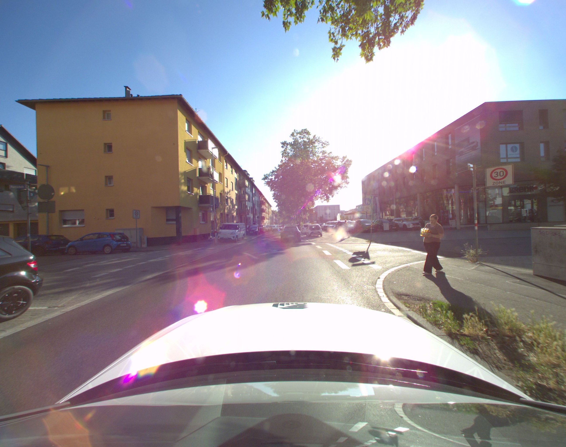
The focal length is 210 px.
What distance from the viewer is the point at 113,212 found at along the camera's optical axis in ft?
59.7

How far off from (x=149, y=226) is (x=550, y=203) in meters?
43.1

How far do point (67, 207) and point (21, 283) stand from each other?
1987cm

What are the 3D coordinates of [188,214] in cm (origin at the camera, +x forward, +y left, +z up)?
(2028, 937, 75)

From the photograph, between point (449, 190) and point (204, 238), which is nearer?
point (204, 238)

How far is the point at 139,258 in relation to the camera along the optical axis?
10981mm

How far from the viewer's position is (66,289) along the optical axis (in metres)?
5.83

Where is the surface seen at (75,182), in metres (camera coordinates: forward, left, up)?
(18.21, 18.17, 3.40)

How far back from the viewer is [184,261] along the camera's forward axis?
945 centimetres

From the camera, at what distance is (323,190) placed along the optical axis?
40.1m

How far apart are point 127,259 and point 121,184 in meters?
10.6

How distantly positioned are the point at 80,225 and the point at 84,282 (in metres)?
16.9

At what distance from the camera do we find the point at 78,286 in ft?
19.9

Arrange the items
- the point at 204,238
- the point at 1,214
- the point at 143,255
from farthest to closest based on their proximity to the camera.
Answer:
the point at 1,214, the point at 204,238, the point at 143,255

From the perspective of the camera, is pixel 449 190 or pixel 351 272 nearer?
pixel 351 272

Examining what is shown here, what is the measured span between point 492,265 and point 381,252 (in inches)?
163

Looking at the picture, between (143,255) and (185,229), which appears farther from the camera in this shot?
(185,229)

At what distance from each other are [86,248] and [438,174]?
3770 centimetres

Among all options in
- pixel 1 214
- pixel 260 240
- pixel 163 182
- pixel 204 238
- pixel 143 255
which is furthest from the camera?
pixel 1 214

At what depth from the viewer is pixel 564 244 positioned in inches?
176

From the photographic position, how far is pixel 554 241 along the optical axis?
4.63 metres

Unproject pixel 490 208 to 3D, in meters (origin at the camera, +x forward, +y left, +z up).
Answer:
(26.73, -25.68, 1.73)

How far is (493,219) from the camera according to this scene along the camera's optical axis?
26.6 metres
